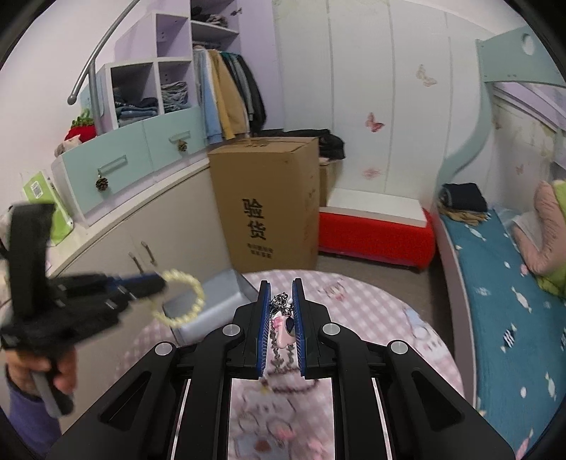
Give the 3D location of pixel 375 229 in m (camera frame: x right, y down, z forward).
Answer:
(0.562, -0.037, 1.194)

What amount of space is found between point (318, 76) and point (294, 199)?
91.6cm

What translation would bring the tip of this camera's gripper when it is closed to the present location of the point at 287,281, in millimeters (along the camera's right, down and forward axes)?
(14, 51, 287)

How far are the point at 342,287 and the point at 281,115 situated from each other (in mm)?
1298

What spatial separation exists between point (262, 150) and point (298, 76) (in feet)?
2.613

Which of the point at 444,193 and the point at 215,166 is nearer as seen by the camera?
the point at 215,166

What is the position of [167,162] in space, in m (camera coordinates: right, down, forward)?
(-0.501, -0.329, 0.853)

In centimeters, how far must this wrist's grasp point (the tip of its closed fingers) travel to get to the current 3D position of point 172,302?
25.7

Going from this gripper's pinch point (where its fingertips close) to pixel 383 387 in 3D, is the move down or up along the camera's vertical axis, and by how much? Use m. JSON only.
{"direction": "down", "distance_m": 0.018}

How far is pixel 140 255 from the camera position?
0.701 metres

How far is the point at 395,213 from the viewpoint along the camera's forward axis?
1177 mm

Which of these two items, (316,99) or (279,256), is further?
(316,99)

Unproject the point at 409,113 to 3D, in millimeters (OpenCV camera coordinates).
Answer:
(810, -759, 1022)

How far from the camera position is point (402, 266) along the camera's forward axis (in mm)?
1315

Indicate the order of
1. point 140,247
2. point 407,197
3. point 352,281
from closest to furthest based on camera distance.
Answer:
point 352,281 → point 140,247 → point 407,197

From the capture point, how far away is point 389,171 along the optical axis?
1301 mm

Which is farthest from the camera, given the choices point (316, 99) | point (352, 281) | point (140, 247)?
point (316, 99)

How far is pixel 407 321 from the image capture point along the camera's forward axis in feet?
1.000

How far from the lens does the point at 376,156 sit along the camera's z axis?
4.211 feet

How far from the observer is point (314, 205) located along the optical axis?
1.104 meters

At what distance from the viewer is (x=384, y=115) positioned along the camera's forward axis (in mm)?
1104

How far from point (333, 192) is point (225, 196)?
2.534 ft

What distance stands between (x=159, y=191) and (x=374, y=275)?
1280 mm

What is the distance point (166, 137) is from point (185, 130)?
0.403 feet

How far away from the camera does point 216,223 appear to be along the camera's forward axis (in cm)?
111.6

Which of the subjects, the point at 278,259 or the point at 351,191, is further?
the point at 351,191

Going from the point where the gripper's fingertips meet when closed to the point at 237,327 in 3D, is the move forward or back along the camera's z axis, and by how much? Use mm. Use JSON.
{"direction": "back", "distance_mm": 51}
